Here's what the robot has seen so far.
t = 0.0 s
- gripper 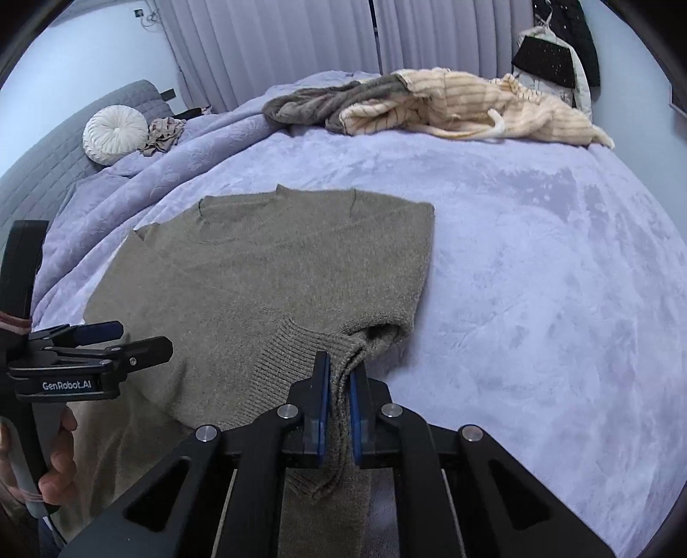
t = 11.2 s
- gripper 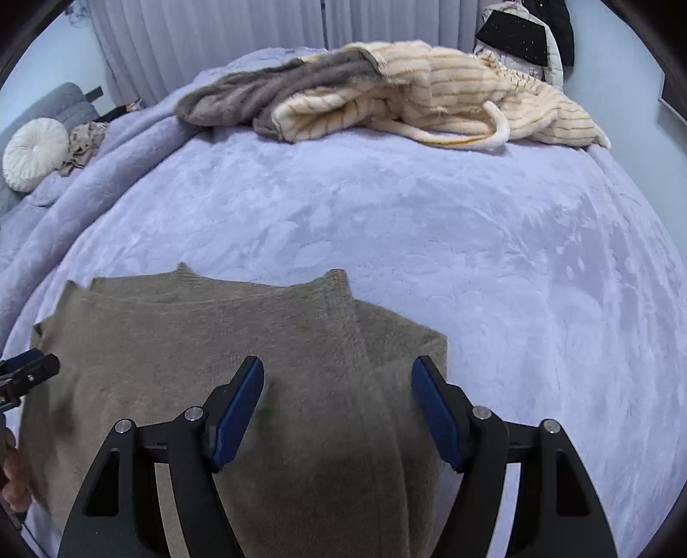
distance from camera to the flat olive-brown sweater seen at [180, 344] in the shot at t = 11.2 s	6.3 inches
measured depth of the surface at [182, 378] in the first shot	6.9 inches
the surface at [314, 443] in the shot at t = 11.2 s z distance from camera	4.7 inches
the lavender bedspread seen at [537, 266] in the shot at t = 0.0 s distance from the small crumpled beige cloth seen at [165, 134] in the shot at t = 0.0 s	51.4 inches
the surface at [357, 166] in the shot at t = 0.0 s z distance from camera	12.3 inches
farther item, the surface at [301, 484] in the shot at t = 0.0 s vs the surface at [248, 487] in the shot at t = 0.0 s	The surface at [301, 484] in the shot at t = 0.0 s
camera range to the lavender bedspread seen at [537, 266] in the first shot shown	7.3 inches
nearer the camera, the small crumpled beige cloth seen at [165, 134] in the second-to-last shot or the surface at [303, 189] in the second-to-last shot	The surface at [303, 189] in the second-to-last shot
